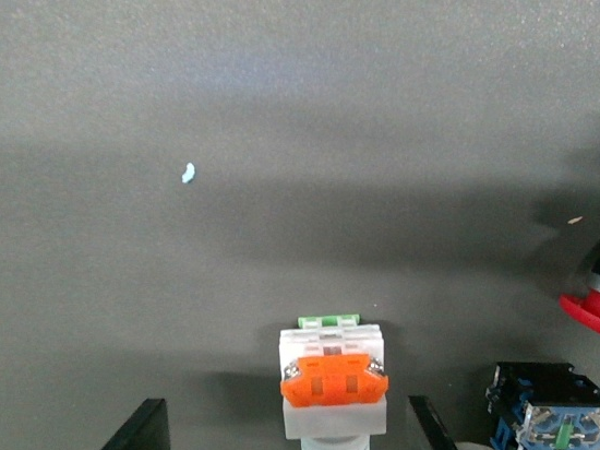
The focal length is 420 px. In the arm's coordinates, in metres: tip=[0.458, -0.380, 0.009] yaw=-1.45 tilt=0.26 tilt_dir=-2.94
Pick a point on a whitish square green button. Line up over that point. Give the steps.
Whitish square green button: at (332, 388)
Where the gripper would land: (288, 426)
Gap right in the image ≈ 0.017 m
Gap up in the image ≈ 0.025 m
Image right, in the arm's axes = (cos(yaw), sin(yaw)) = (cos(-1.45), sin(-1.45)) = (0.121, -0.993)
Image up, in the arm's axes = (-sin(yaw), cos(yaw)) = (0.993, 0.121)
Move = gap right · image right + gap up · image up = 0.017 · (0.121, -0.993) + 0.025 · (0.993, 0.121) = (0.027, -0.014) m
Goal = tip + move = (0.458, -0.380) + (0.027, -0.014) = (0.485, -0.394) m
Length of the move = √(0.027² + (-0.014)²) = 0.030 m
Lined up already (within 0.02 m)? 0.030 ≥ 0.02, so no
